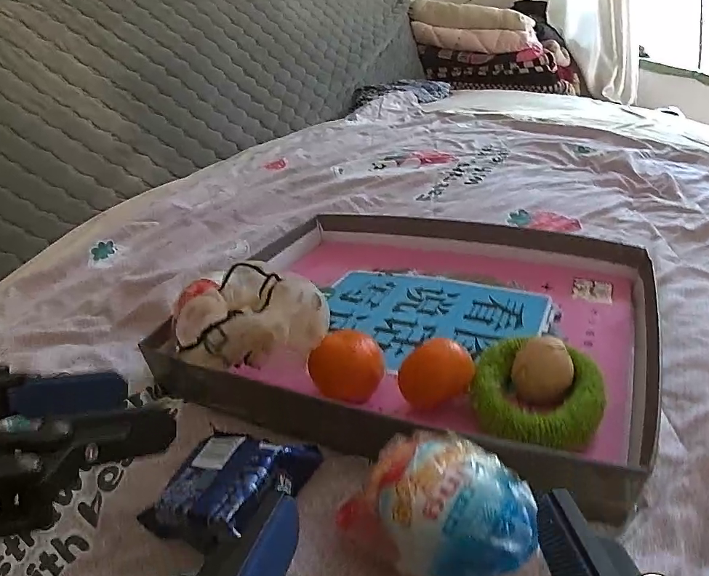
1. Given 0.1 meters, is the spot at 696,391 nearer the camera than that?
No
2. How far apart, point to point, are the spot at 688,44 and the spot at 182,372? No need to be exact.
About 3.62 meters
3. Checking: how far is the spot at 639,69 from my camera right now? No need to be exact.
About 2.09 meters
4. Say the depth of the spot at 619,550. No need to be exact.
About 0.07 meters
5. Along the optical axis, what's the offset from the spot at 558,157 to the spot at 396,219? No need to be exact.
About -0.22 meters
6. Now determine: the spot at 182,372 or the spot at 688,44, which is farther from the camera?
The spot at 688,44
